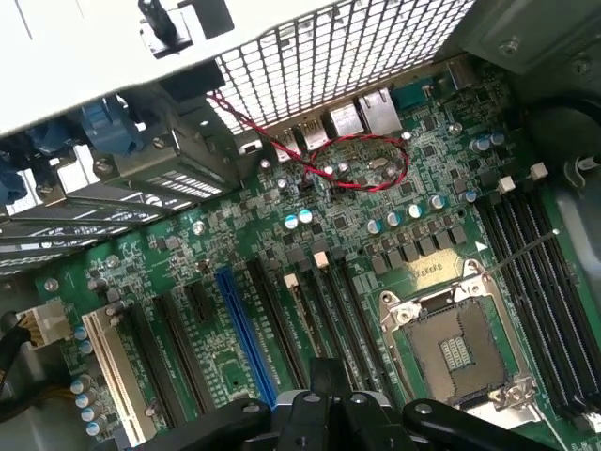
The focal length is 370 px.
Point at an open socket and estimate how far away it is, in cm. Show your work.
Position in the image: (460, 352)
Edge pixels: (396, 368), (512, 325)
Apparent size = sqrt((512 - 396)^2 + (368 - 325)^2) = 124 px
Real size ≈ 7.7 cm
Depth = focal length * real size / apparent size = 370 * 7.7 / 124 = 23.0 cm
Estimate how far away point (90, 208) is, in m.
0.147
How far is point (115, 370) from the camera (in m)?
0.219
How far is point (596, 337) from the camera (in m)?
0.227
